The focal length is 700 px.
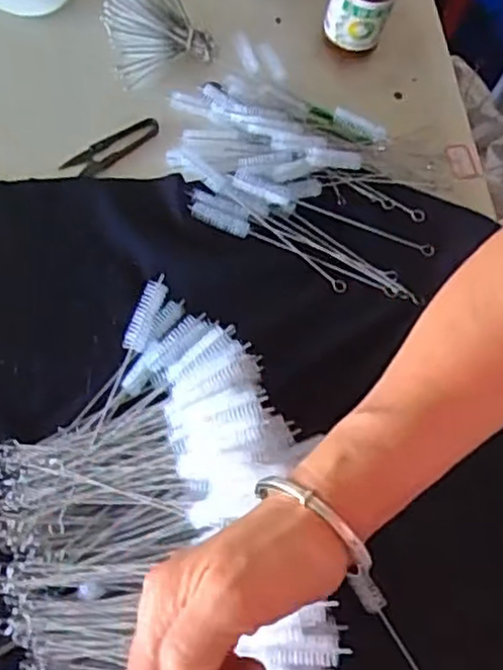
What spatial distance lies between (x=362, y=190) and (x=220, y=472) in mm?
316

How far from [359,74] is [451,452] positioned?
484 mm

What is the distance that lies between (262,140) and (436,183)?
0.167 meters

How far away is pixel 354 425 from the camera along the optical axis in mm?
312

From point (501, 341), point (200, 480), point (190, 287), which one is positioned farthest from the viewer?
point (190, 287)

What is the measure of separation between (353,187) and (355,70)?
0.147 meters

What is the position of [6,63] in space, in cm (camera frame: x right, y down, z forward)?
(-27.1, -30.0, 74.7)

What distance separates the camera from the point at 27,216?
0.610 meters

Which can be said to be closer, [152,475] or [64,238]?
[152,475]

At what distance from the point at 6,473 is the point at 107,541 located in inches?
3.52

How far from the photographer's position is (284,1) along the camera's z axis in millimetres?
746

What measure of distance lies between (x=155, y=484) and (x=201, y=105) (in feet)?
1.214

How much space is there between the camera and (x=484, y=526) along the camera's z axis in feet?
1.912

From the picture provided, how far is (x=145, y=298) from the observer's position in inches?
20.38

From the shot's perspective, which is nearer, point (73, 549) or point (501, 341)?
point (501, 341)

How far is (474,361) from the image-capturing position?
316mm

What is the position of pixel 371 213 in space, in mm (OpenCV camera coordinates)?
(109, -111, 638)

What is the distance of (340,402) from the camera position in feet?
1.949

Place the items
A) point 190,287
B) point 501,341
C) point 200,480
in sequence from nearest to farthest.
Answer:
point 501,341 < point 200,480 < point 190,287

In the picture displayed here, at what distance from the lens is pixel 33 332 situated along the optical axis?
1.906ft

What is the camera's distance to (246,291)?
60.8cm

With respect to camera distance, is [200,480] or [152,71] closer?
[200,480]

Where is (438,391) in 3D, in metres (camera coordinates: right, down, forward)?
(0.081, 0.024, 0.314)
